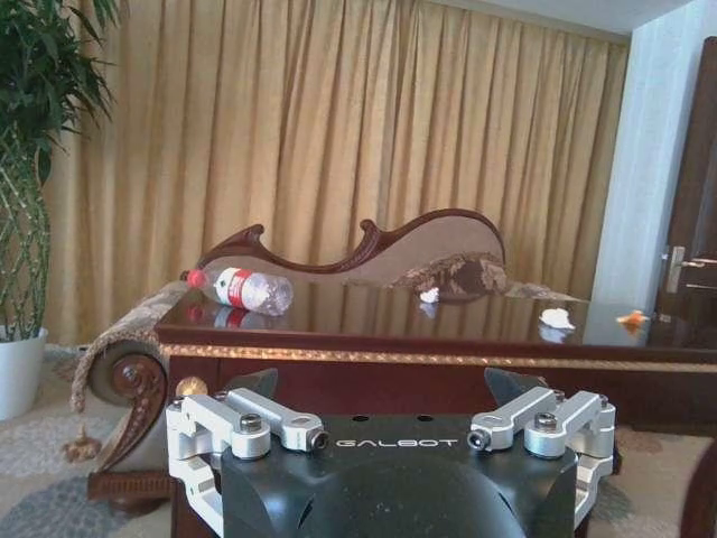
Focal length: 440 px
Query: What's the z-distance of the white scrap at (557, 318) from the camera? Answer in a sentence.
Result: The distance between the lens and the white scrap at (557, 318) is 0.85 m.
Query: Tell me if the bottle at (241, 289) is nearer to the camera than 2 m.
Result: Yes.
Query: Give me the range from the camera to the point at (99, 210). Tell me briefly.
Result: The depth of the point at (99, 210) is 2.48 m.
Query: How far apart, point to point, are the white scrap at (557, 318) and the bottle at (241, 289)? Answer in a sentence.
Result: The segment joining the white scrap at (557, 318) and the bottle at (241, 289) has a length of 0.60 m.
